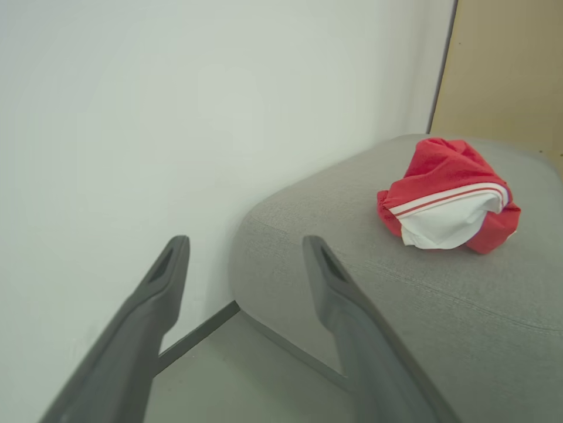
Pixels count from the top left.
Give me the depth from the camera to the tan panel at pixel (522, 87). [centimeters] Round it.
Approx. 143 cm.

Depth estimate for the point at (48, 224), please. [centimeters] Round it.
Approx. 34 cm.

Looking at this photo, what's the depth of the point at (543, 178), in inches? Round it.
Approx. 29 in.

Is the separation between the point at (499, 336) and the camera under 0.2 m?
No.

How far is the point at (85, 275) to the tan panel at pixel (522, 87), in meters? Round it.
Approx. 1.90 m.

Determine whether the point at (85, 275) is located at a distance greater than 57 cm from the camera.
No.

